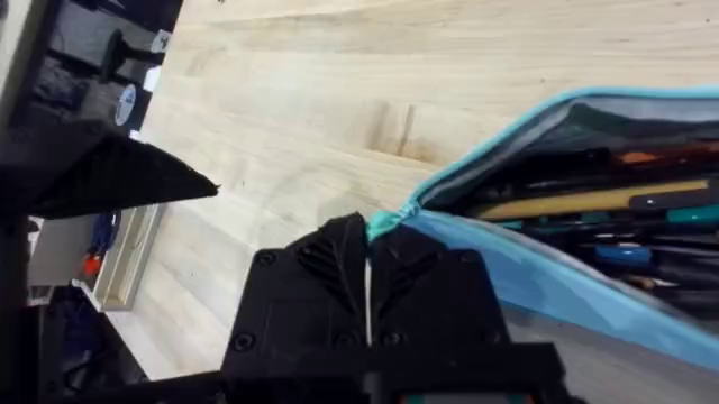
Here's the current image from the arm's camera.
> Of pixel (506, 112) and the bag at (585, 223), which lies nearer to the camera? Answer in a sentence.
In this photo, of pixel (506, 112) and the bag at (585, 223), the one closer to the camera is the bag at (585, 223).
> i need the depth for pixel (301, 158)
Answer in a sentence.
Measured from the camera, pixel (301, 158) is 43.2 cm away.
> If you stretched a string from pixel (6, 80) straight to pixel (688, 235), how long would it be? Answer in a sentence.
The segment joining pixel (6, 80) and pixel (688, 235) has a length of 281.6 cm.
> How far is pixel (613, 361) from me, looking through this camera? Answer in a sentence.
Pixel (613, 361) is at a depth of 22.4 cm.
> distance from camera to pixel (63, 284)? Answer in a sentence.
The z-distance from the camera to pixel (63, 284) is 64.1 cm.
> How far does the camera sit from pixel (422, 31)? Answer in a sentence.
Seen from the camera, pixel (422, 31) lies at a depth of 36.3 cm.
